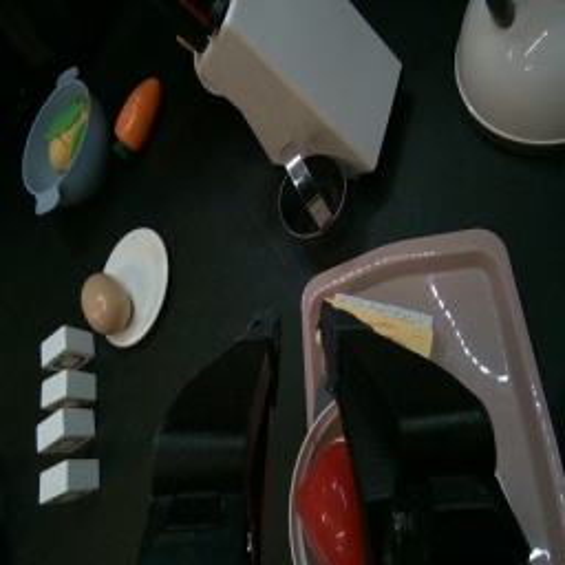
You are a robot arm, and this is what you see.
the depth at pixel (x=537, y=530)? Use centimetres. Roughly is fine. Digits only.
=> 20
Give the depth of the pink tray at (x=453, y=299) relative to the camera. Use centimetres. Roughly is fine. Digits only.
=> 25
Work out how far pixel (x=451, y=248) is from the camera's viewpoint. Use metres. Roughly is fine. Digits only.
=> 0.26
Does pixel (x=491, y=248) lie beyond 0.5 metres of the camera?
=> Nope.
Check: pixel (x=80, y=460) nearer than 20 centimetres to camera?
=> Nope.
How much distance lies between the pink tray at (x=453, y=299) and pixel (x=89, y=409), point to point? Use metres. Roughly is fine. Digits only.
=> 0.37
